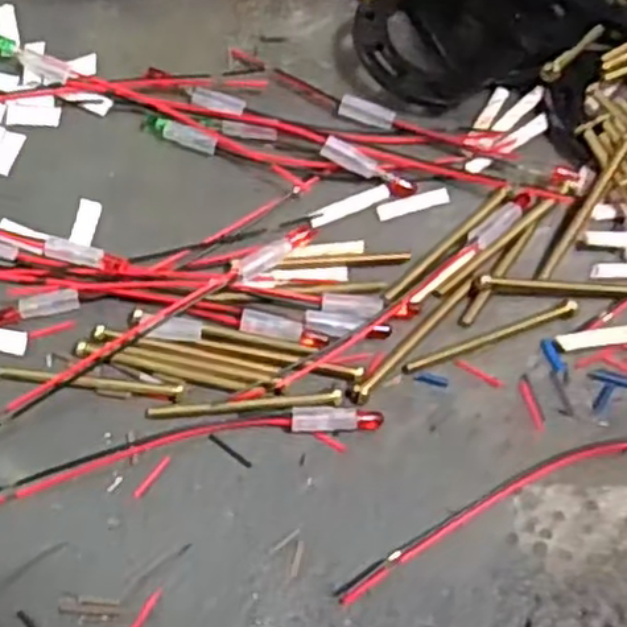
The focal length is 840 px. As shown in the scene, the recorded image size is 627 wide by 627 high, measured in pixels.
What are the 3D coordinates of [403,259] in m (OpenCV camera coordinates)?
(0.028, -0.017, 0.274)

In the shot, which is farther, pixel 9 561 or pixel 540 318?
pixel 540 318

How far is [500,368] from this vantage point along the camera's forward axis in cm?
26.5

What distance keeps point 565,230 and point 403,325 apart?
2.49 inches

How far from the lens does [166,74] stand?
0.287m

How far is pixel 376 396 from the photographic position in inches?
10.06

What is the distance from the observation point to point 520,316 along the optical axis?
0.273 meters

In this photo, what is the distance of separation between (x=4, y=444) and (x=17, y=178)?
3.59 inches

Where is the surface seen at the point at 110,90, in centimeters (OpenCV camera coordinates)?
(-7.1, -7.8, 28.2)

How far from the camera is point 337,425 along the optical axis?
0.247m

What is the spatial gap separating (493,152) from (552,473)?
10.6 cm

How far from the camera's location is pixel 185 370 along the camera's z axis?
0.818 ft

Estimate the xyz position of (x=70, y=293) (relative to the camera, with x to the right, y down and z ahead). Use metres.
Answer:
(-0.076, -0.006, 0.252)

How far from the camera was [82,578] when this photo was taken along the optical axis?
22.5 cm

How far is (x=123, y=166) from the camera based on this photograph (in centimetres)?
27.7

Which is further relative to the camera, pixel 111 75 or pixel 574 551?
pixel 111 75

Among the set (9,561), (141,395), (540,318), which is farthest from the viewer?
(540,318)

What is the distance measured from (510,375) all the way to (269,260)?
0.262 ft

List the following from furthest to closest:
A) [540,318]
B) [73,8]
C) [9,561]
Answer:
1. [73,8]
2. [540,318]
3. [9,561]

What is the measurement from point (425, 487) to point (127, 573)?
0.087m

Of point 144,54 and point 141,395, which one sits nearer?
point 141,395

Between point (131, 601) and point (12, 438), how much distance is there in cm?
5.7

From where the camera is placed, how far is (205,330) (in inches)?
9.87
